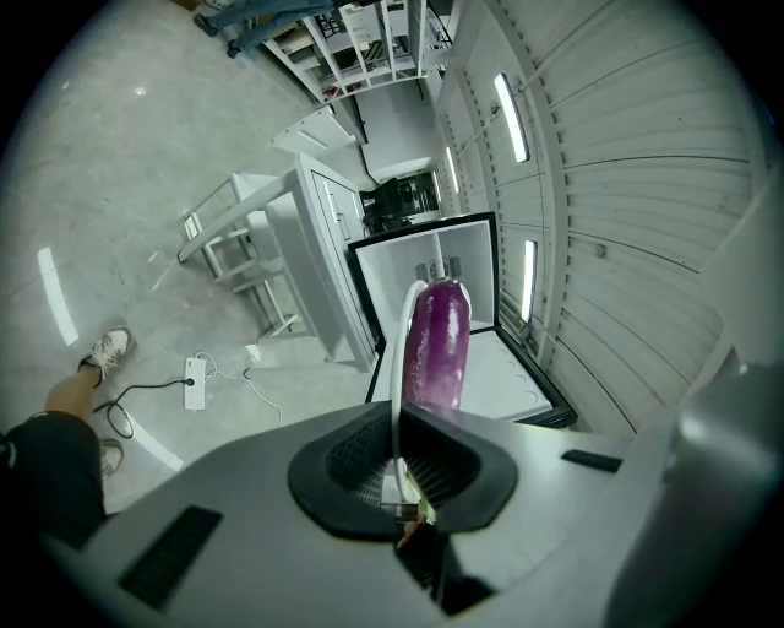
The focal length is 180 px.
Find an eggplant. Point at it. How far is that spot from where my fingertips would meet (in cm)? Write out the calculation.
Where the fingertips would meet: pixel (406, 397), depth ≈ 11.0 cm
Eggplant: pixel (436, 344), depth ≈ 11.6 cm
Forward = object depth − fingertip depth = 11.6 − 11.0 = 0.6 cm
Right of the fingertips ≈ 2.0 cm
Down from the fingertips ≈ -3.3 cm
Distance = √(forward² + right² + down²) = √(0.6² + 2.0² + (-3.3)²) = 3.9 cm
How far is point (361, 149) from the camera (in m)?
3.99
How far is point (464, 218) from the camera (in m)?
0.48
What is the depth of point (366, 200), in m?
2.34
